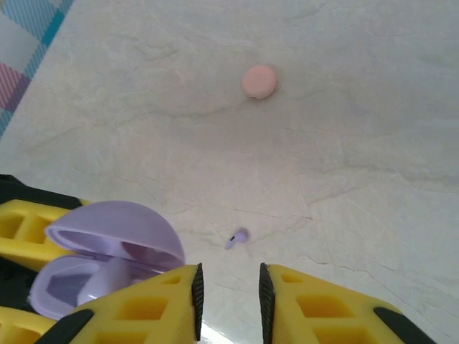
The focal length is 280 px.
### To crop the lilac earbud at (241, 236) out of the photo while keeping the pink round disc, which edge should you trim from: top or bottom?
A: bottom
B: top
A: bottom

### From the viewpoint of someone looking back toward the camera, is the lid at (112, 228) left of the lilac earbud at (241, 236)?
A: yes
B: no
B: no

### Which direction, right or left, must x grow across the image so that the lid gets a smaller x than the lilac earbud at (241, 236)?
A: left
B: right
B: right

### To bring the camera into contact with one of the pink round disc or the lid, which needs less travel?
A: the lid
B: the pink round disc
A: the lid

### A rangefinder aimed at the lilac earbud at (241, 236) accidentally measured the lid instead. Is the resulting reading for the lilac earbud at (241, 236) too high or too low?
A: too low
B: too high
A: too low

